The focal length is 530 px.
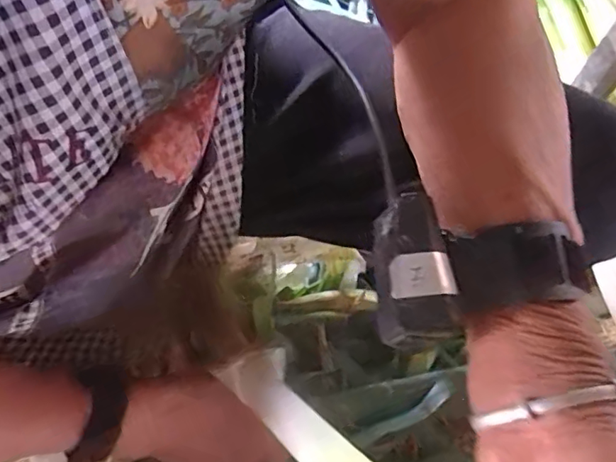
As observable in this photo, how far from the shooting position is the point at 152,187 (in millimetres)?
323

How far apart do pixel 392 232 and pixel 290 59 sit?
0.646ft

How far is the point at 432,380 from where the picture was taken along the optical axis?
555mm

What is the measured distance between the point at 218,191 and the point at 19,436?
196mm

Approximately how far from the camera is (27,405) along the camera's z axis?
323 mm

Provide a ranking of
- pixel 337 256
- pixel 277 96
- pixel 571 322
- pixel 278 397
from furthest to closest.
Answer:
pixel 337 256 > pixel 277 96 > pixel 278 397 > pixel 571 322

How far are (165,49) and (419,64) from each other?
0.429 feet

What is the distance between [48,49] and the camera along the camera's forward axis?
217mm

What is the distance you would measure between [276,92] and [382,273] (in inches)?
8.26

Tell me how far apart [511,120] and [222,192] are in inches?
8.53

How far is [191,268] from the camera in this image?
44.2 centimetres

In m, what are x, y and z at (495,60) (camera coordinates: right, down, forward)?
(0.091, -0.082, 0.253)

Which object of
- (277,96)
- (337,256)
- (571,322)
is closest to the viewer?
(571,322)

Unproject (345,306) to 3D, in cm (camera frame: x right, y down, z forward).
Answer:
(4.1, 8.1, 56.6)

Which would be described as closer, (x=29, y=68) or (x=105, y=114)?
(x=29, y=68)

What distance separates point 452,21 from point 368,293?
1.128 ft

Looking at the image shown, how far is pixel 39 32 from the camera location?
0.213 m

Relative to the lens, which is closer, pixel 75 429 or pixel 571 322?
pixel 571 322

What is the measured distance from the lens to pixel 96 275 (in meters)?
0.331

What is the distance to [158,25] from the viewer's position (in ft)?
0.831

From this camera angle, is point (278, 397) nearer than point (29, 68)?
No

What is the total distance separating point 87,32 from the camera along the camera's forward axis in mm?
229

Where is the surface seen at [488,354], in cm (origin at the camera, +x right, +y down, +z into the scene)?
(8.2, 5.6, 23.7)
